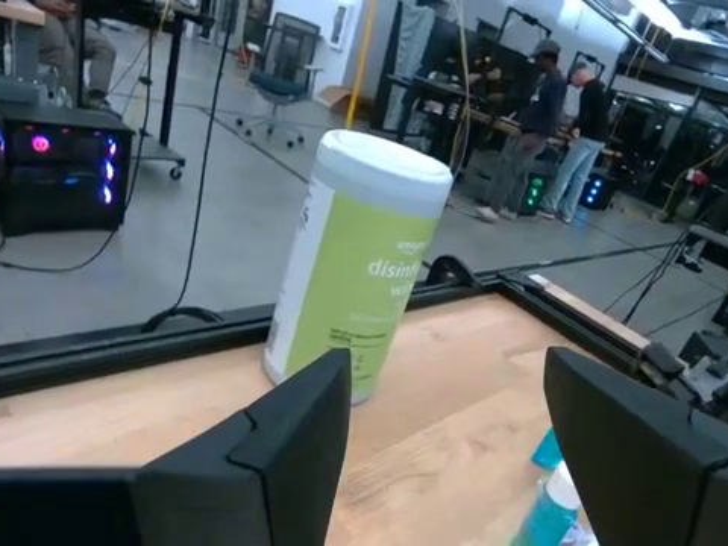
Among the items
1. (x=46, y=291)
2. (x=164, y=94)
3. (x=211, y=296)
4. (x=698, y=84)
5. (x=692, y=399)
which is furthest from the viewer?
(x=698, y=84)

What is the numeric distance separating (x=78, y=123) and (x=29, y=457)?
224.1 cm

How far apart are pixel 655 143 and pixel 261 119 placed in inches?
163.25

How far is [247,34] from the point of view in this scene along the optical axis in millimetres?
5130

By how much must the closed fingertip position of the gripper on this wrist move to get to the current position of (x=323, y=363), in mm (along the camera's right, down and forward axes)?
(-26, -3, -12)

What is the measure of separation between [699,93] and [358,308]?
19.107ft

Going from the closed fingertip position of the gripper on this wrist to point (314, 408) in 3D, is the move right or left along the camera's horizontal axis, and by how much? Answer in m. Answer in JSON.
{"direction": "left", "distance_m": 0.026}

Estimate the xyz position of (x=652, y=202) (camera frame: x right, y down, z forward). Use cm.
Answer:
(320.2, -78.3, 520.3)

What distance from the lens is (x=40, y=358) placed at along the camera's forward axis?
37.2 centimetres

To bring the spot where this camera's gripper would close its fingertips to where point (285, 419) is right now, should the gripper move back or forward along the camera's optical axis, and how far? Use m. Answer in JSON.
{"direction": "back", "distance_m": 0.036}

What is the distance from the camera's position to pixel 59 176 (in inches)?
87.03

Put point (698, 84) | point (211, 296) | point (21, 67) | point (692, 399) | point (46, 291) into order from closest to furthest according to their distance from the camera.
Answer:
point (692, 399) → point (46, 291) → point (211, 296) → point (21, 67) → point (698, 84)

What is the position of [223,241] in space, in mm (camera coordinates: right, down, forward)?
(-729, -162, 2637)

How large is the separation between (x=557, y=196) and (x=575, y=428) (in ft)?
17.327

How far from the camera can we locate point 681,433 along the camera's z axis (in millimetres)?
63

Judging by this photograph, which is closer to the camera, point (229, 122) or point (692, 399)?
point (692, 399)

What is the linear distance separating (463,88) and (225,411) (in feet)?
15.073

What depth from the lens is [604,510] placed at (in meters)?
0.079

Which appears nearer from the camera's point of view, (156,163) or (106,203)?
(106,203)

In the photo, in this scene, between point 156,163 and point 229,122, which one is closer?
point 156,163

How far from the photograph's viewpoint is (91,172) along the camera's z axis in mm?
2283

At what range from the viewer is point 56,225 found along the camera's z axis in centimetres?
228.5

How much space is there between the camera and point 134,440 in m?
0.349

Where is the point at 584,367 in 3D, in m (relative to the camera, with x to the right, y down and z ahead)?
(0.041, 0.018, 0.088)

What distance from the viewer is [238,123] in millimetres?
4786

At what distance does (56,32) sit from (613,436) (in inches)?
134.14

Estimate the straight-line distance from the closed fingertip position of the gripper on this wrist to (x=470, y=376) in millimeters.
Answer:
448
